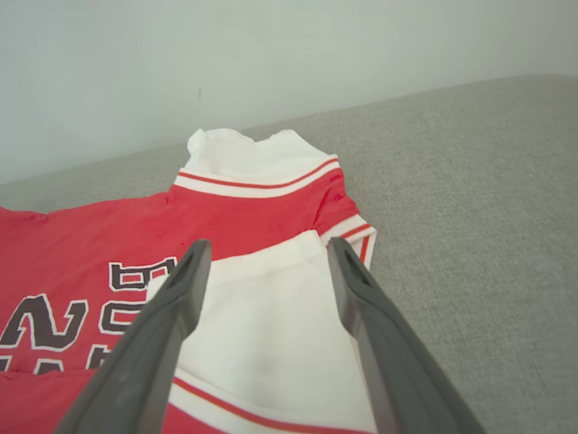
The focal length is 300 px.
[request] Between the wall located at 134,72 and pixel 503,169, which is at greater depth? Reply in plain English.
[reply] I'd go with the wall located at 134,72.
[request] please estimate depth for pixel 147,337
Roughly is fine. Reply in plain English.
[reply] About 3 in.
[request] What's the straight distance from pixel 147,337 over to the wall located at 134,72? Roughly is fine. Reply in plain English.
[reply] Close to 21 in.
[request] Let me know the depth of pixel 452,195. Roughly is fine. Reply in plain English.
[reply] 9 in or so.
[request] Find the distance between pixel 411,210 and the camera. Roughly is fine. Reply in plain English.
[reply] Pixel 411,210 sits about 9 in away.
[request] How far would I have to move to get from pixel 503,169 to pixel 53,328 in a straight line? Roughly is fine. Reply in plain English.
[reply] 15 in or so.
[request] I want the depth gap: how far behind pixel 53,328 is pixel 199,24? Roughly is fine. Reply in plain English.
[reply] Approximately 9 in.
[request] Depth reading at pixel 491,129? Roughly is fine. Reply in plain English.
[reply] Close to 11 in.
